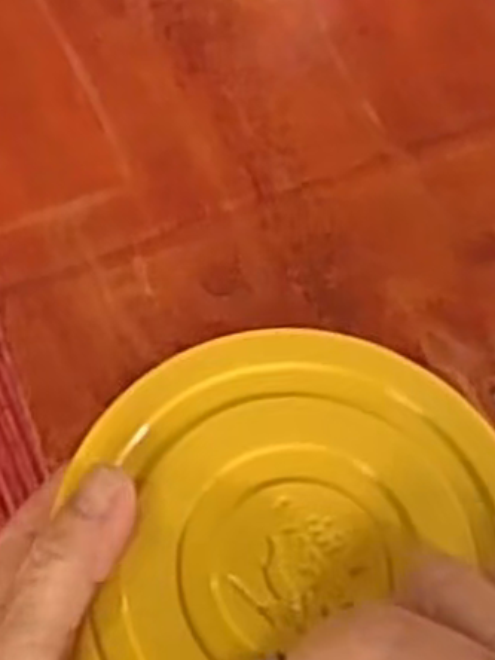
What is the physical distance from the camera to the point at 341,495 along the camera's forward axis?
32.3 centimetres

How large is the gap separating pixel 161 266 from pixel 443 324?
11.8 centimetres

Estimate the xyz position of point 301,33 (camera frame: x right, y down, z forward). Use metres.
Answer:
(0.026, -0.141, 0.525)

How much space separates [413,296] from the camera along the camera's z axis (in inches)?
18.35

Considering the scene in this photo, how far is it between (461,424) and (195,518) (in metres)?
0.081

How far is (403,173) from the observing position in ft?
1.619

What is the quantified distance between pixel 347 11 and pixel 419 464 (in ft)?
0.919

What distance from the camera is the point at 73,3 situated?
1.738ft

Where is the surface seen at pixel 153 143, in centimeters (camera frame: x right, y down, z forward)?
(-4.2, -8.3, 49.4)

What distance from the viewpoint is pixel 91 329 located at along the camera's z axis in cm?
45.5

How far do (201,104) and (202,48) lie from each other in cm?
3.4

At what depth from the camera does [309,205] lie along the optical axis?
483 millimetres

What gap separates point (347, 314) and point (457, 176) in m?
0.087

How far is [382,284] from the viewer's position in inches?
18.37

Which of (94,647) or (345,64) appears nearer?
(94,647)

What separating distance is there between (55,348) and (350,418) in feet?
0.536

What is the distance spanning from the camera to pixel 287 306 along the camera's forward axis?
463 mm

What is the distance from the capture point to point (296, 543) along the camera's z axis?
318 mm

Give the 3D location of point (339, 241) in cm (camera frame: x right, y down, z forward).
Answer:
(3.9, -3.8, 47.6)

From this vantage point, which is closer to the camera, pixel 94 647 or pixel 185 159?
pixel 94 647
